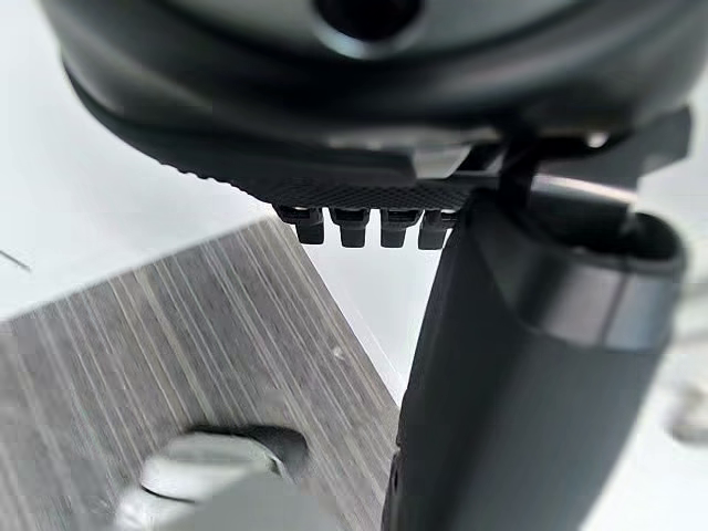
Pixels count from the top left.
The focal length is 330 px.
In this image, the depth of point (238,340) is roughly 586 millimeters.
Relative to the camera, point (77,396) is deeper than point (540,424) by 457 millimeters.
From the lens, point (462,293) is about 61 millimeters away.
In the real scene, point (289,358) and point (540,424) are separated by 580 millimeters, point to point.
Between point (289,358) and point (419,175), the lens is nearest to point (419,175).
